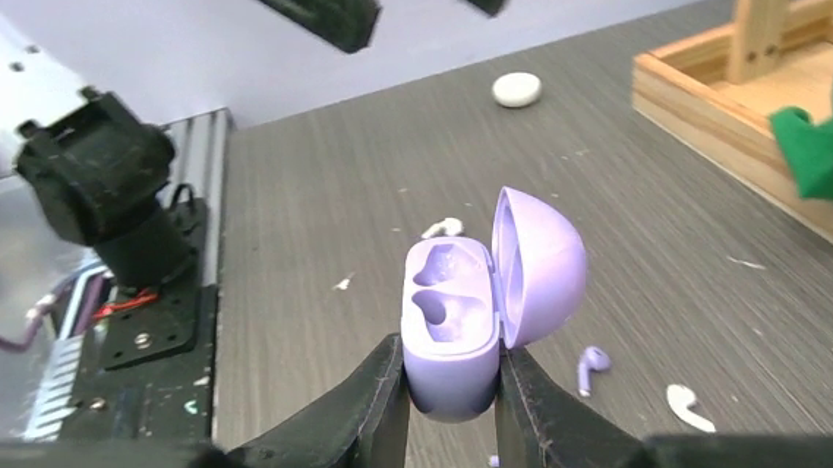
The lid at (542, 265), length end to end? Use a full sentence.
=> Along its longest axis, the lid at (542, 265) measures 3.1 centimetres.
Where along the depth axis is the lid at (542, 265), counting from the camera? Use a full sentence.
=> The distance between the lens and the lid at (542, 265) is 11.1 centimetres.
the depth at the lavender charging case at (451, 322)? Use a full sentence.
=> In camera coordinates, the lavender charging case at (451, 322) has a depth of 12.0 centimetres.
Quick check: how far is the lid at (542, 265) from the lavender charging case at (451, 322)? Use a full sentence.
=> As the crow flies, the lid at (542, 265) to the lavender charging case at (451, 322) is 2.3 centimetres.
